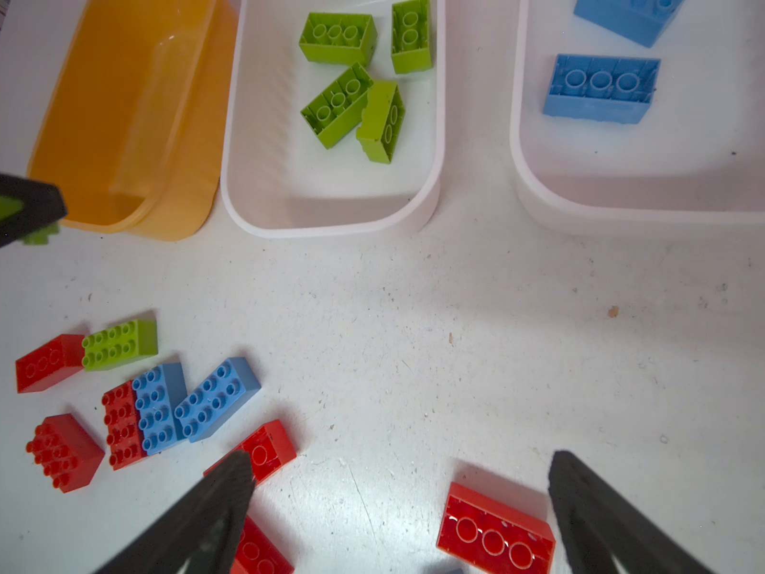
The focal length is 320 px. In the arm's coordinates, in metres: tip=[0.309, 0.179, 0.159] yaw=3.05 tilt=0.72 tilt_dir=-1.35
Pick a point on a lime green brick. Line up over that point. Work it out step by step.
Lime green brick: pixel (384, 114)
Where the gripper would land: (448, 403)
Error right in the picture ≈ -0.035 m
Error up in the picture ≈ 0.200 m
Picture right, in the arm's axes = (cos(yaw), sin(yaw)) = (cos(3.05), sin(3.05)) = (-0.996, 0.091)
Picture up, in the arm's axes = (-sin(yaw), cos(yaw)) = (-0.091, -0.996)
Move = error right × picture right + error up × picture up = -0.035 × (-0.996, 0.091) + 0.200 × (-0.091, -0.996) = (0.017, -0.202) m
Target = tip + move = (0.309, 0.179) + (0.017, -0.202) = (0.326, -0.023) m
Distance to move = √(0.017² + (-0.202)²) = 0.203 m
Lined up before the move (within 0.02 m)? 0.203 ≥ 0.02, so no
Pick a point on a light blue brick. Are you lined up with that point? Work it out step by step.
Light blue brick: pixel (224, 391)
Where the gripper would land: (448, 403)
Error right in the picture ≈ -0.171 m
Error up in the picture ≈ 0.006 m
Picture right, in the arm's axes = (cos(yaw), sin(yaw)) = (cos(3.05), sin(3.05)) = (-0.996, 0.091)
Picture up, in the arm's axes = (-sin(yaw), cos(yaw)) = (-0.091, -0.996)
Move = error right × picture right + error up × picture up = -0.171 × (-0.996, 0.091) + 0.006 × (-0.091, -0.996) = (0.170, -0.022) m
Target = tip + move = (0.309, 0.179) + (0.170, -0.022) = (0.479, 0.157) m
Distance to move = √(0.170² + (-0.022)²) = 0.171 m
Lined up (within 0.02 m)? 0.171 ≥ 0.02, so no
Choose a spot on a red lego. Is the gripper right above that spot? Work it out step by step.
Red lego: pixel (56, 359)
Where the gripper would land: (448, 403)
Error right in the picture ≈ -0.376 m
Error up in the picture ≈ 0.030 m
Picture right, in the arm's axes = (cos(yaw), sin(yaw)) = (cos(3.05), sin(3.05)) = (-0.996, 0.091)
Picture up, in the arm's axes = (-sin(yaw), cos(yaw)) = (-0.091, -0.996)
Move = error right × picture right + error up × picture up = -0.376 × (-0.996, 0.091) + 0.030 × (-0.091, -0.996) = (0.372, -0.064) m
Target = tip + move = (0.309, 0.179) + (0.372, -0.064) = (0.681, 0.115) m
Distance to move = √(0.372² + (-0.064)²) = 0.377 m
Lined up (within 0.02 m)? 0.377 ≥ 0.02, so no
